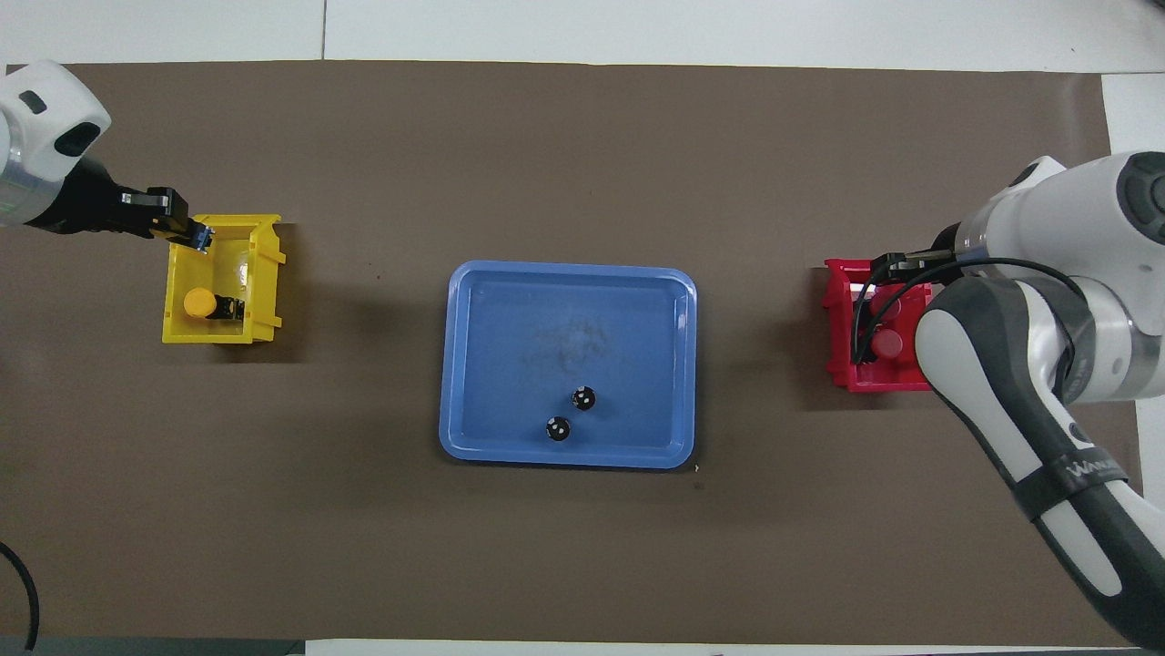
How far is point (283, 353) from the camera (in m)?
0.849
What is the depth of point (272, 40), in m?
0.910
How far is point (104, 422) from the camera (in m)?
0.844
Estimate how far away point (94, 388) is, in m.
0.847
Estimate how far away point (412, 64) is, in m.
0.893
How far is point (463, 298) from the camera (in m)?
0.847
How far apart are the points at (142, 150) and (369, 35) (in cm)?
36.2
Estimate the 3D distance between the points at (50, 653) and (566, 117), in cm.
185.0
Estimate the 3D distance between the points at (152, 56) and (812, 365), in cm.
104.3
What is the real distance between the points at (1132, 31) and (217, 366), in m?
1.387
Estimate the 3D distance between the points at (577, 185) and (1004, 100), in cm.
62.2
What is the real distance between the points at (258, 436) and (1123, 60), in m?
1.331
